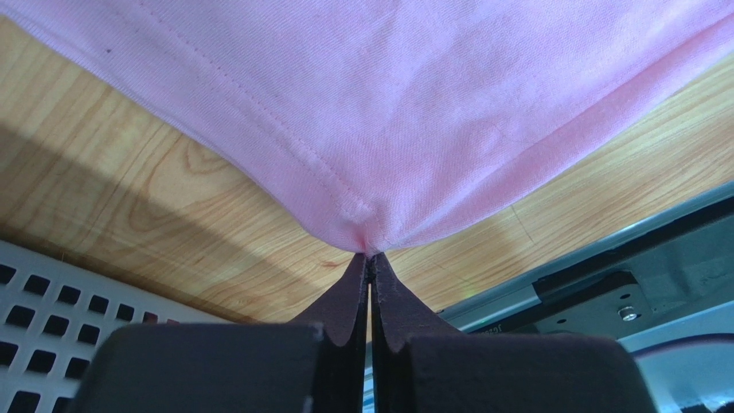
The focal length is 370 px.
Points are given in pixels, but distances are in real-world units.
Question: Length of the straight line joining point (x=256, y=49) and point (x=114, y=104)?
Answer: 1.9 in

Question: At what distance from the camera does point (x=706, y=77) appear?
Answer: 5.1 in

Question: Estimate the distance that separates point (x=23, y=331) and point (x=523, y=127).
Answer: 7.2 in

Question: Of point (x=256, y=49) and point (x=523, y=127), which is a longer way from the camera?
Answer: Point (x=523, y=127)

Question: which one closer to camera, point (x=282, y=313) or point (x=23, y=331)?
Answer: Point (x=23, y=331)

